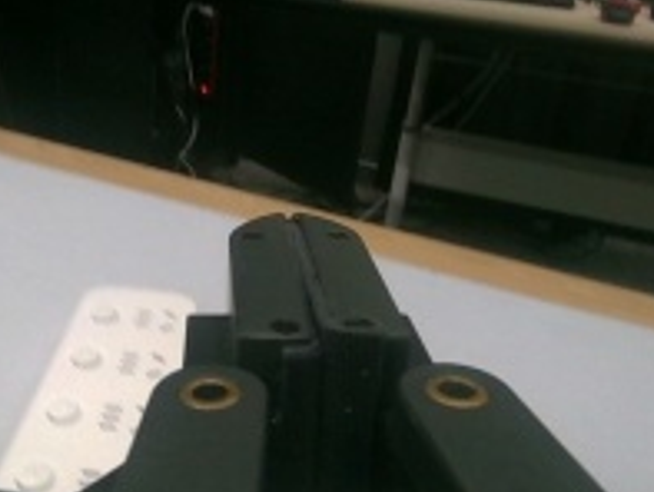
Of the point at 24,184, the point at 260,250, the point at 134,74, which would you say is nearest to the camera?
the point at 260,250

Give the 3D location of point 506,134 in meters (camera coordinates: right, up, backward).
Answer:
(0.540, 0.345, -2.335)

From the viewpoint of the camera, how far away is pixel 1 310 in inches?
17.08

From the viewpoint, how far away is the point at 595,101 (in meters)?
2.23

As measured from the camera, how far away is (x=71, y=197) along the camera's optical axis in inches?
23.61

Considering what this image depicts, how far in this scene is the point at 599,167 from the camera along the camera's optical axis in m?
2.01

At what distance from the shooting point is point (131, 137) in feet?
5.89

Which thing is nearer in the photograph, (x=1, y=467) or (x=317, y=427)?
(x=317, y=427)

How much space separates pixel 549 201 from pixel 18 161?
65.68 inches

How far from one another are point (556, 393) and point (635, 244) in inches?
87.92

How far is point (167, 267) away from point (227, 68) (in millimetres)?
2048

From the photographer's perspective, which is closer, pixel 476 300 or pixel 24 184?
pixel 476 300

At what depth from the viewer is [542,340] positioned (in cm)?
51.2

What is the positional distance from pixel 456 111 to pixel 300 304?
7.618 ft

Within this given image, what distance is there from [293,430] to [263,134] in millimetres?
2433

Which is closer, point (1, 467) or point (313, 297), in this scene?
point (313, 297)

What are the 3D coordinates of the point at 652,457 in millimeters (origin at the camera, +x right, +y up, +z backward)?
(170, -112, -420)

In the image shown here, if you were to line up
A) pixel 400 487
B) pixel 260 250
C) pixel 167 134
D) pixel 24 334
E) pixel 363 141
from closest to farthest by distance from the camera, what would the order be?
pixel 400 487, pixel 260 250, pixel 24 334, pixel 167 134, pixel 363 141

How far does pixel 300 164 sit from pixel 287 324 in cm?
235.3

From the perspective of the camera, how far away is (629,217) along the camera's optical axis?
201.9cm

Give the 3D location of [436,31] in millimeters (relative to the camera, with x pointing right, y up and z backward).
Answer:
(188, 379, -1309)

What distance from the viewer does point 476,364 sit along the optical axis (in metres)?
0.47

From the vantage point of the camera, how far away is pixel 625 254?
8.180 feet
